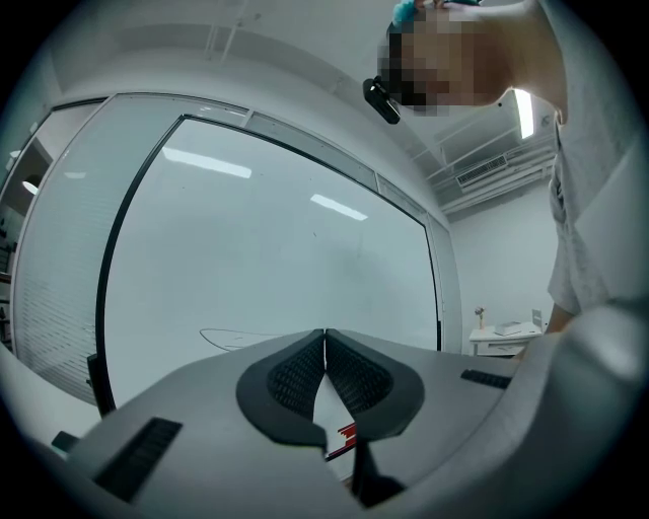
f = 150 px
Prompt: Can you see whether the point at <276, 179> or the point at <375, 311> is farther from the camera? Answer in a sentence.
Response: Between the point at <276, 179> and the point at <375, 311>, the one lying at greater depth is the point at <375, 311>.

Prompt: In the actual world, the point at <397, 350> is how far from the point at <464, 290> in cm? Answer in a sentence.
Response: As the crow flies, the point at <397, 350> to the point at <464, 290> is 288.4 cm.

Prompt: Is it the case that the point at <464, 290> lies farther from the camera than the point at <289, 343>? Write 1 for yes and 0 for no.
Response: 1

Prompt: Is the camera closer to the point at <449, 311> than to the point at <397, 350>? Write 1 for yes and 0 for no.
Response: 0

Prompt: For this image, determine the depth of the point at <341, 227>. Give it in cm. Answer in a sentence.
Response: The point at <341, 227> lies at roughly 41.8 cm from the camera.

